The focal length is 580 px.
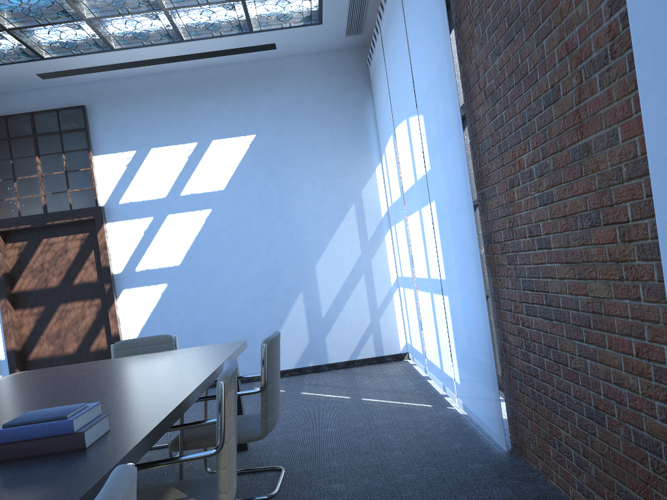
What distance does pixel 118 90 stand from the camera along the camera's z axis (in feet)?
23.7

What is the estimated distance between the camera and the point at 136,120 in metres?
7.23

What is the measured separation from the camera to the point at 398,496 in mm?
3121

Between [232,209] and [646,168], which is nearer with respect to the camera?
[646,168]

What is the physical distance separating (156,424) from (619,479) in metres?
1.76

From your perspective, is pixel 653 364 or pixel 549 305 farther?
pixel 549 305

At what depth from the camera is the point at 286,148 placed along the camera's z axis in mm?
7269

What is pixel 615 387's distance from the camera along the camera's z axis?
216 cm

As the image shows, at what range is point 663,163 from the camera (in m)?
1.56

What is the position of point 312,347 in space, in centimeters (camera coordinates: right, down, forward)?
(-27, 94, 729)

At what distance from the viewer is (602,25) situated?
1909mm

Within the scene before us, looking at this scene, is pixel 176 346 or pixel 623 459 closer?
pixel 623 459

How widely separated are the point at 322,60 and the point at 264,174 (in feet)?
5.28

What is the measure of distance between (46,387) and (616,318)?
3.04 m

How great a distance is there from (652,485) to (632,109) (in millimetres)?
1274

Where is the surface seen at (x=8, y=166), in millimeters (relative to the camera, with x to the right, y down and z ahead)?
(-4016, -1320, 7139)

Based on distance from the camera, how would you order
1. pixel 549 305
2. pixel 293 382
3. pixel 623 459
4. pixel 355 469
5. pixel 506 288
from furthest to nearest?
pixel 293 382, pixel 355 469, pixel 506 288, pixel 549 305, pixel 623 459

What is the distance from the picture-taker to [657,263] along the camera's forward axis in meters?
1.79

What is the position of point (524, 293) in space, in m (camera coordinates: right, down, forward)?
(0.99, 0.11, 3.01)

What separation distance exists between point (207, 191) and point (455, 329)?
408 centimetres

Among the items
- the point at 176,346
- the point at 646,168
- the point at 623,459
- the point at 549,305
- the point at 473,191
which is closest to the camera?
the point at 646,168

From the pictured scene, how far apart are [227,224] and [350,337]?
211 centimetres

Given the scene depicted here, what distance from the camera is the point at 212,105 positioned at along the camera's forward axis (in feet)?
23.8
